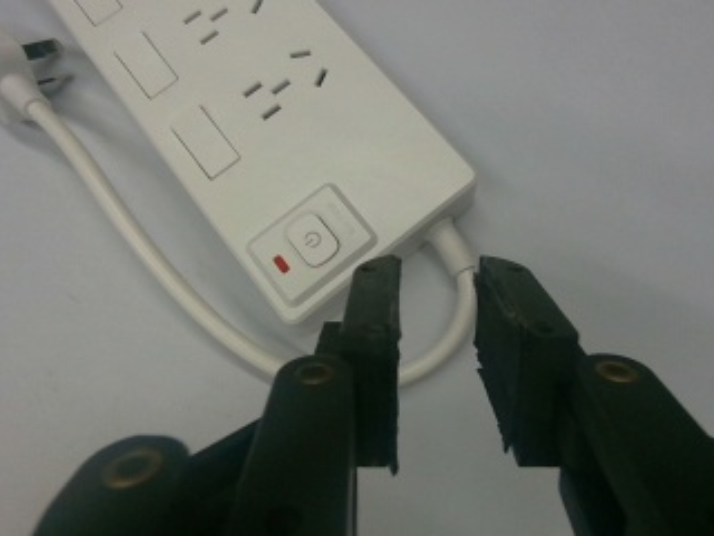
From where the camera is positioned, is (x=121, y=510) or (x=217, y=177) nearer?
(x=121, y=510)

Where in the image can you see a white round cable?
[152,260]

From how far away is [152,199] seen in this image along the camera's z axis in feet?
0.699

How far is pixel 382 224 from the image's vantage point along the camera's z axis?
0.553ft

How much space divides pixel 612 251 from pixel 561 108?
0.210ft

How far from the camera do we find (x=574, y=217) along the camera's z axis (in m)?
0.184

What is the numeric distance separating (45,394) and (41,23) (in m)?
0.176

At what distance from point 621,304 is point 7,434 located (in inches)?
9.36

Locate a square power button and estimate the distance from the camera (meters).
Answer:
(309, 240), 0.168 meters

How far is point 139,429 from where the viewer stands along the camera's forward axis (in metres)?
0.188

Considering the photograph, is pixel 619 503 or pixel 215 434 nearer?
pixel 619 503

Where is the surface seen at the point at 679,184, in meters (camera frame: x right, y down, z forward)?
(0.127, -0.033, 0.181)

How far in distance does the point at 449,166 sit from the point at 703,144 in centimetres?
10.8

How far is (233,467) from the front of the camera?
0.224ft

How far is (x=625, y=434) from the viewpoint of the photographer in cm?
5.8

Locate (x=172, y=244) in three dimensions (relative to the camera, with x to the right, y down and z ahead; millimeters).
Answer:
(-75, -10, 207)

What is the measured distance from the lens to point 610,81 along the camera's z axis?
19.6 cm

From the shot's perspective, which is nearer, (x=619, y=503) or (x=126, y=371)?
(x=619, y=503)

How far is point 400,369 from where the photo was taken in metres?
0.173
